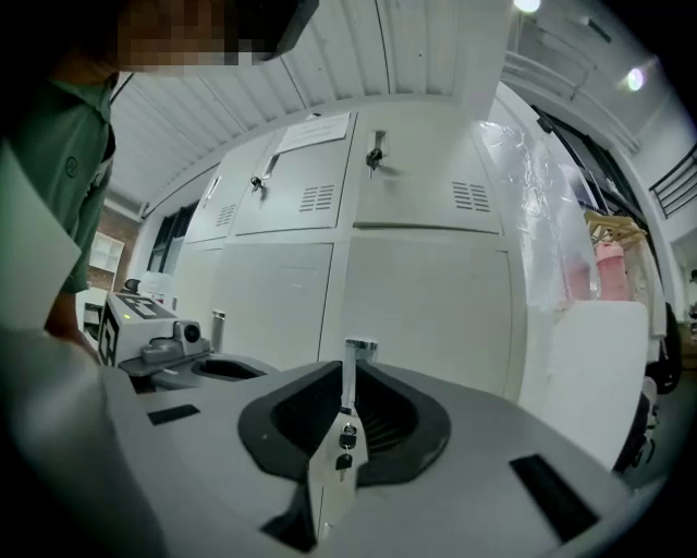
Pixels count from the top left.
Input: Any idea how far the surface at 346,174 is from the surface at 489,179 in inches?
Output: 11.2 inches
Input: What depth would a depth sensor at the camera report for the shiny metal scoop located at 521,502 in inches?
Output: I don't see a shiny metal scoop.
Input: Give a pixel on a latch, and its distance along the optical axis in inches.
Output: 356,350, 8.9 inches
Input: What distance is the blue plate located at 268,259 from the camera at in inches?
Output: I don't see the blue plate anywhere in the frame.
